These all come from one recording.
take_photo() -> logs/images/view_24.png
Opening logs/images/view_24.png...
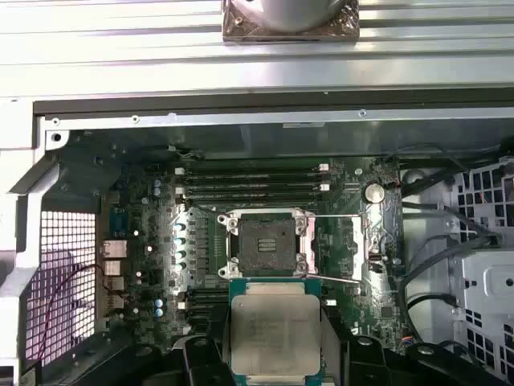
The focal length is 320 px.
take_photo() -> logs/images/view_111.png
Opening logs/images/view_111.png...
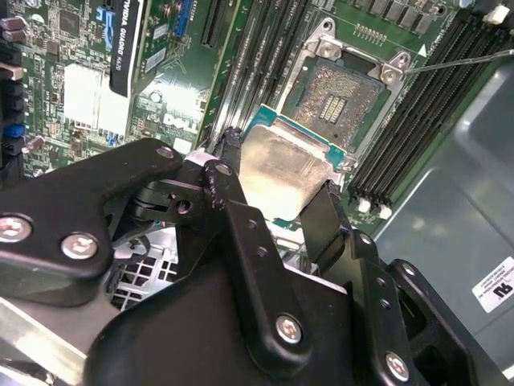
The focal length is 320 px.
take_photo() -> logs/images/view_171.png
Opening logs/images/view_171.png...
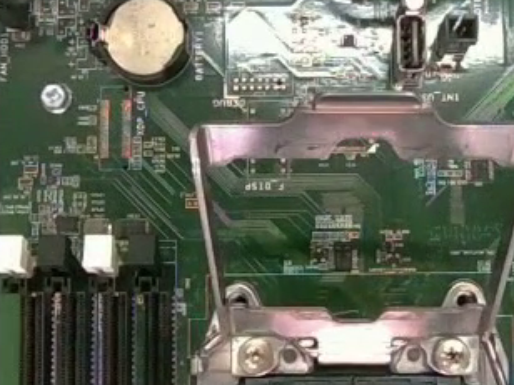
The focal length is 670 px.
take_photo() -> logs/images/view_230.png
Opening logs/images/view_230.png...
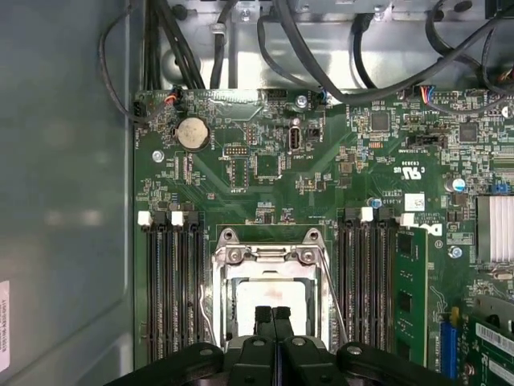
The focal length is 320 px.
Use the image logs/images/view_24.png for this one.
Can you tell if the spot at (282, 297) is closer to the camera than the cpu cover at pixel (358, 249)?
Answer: Yes
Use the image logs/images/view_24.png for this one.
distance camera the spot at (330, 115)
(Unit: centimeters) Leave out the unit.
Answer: 19.2
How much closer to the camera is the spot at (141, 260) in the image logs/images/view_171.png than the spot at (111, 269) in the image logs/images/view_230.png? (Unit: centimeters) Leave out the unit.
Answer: 3.5
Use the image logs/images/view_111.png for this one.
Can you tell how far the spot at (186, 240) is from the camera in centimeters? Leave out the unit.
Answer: 10.6
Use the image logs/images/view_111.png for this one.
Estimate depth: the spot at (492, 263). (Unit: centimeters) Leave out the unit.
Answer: 17.8
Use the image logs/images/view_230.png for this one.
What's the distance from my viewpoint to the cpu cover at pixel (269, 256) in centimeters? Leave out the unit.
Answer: 20.3
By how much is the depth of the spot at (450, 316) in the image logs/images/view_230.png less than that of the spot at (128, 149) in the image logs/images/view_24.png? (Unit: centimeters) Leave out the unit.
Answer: 8.6
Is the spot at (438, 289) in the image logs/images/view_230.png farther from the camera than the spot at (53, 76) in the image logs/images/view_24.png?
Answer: No
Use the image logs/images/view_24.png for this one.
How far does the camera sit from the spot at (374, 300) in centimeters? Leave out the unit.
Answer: 32.8
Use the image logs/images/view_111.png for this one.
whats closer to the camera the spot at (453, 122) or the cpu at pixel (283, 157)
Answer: cpu at pixel (283, 157)
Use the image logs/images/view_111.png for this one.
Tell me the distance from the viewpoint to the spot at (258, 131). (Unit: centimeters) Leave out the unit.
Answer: 13.4
